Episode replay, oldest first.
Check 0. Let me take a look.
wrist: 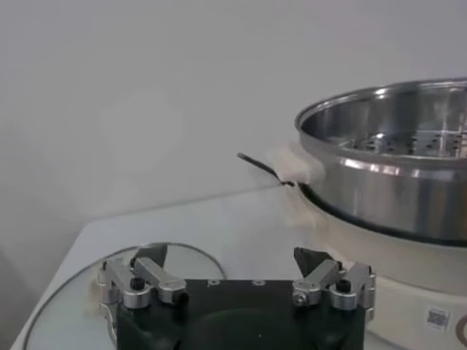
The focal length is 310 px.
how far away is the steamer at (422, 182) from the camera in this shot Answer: about 23.8cm
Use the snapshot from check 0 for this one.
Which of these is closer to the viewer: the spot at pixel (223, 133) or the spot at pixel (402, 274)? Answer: the spot at pixel (402, 274)
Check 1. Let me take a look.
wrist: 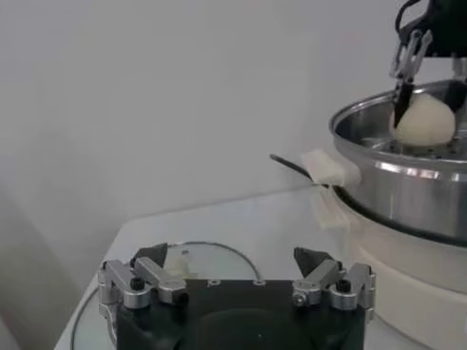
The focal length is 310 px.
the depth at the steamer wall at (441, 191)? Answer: about 24.8cm
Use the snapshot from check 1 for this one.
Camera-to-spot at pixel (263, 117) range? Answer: about 61.4cm
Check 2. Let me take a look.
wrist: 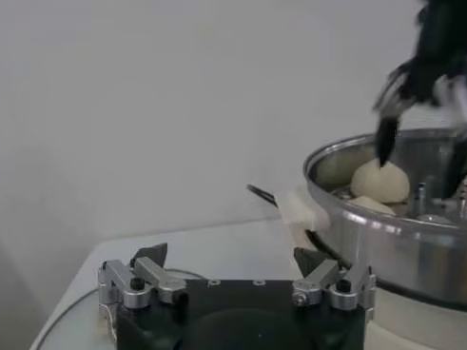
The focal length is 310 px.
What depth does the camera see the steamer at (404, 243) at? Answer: about 25.5cm
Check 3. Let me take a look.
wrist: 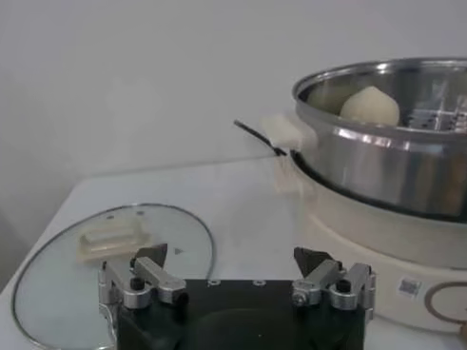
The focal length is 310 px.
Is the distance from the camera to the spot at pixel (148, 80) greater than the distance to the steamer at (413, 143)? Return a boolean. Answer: true
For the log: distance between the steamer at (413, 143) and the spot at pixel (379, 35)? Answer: about 43.8cm
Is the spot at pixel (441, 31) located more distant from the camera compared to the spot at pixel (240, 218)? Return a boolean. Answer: true
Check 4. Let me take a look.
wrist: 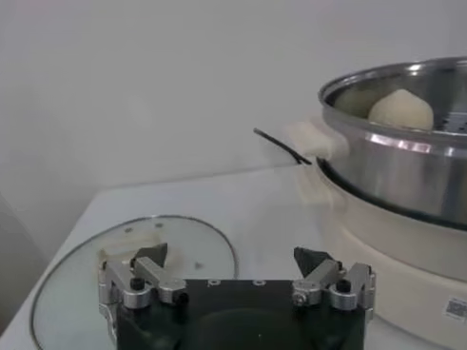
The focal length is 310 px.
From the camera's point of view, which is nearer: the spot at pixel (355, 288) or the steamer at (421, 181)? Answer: the spot at pixel (355, 288)
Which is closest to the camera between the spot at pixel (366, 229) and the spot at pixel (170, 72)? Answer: the spot at pixel (366, 229)
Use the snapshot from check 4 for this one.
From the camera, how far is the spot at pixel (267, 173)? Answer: about 62.9cm
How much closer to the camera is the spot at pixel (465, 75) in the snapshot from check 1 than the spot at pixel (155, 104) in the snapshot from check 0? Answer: 20.0cm
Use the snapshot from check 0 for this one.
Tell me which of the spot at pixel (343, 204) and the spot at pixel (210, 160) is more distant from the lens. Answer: the spot at pixel (210, 160)
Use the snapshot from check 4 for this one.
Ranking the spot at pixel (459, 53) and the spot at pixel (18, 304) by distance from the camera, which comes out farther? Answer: the spot at pixel (18, 304)
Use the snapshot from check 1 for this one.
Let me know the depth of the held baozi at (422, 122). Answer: about 38.9cm
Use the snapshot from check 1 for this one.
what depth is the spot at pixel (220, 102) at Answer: about 59.9cm
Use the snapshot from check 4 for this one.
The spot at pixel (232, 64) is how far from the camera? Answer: about 55.8cm
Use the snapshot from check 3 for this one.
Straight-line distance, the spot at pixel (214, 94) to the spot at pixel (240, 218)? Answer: about 24.8cm
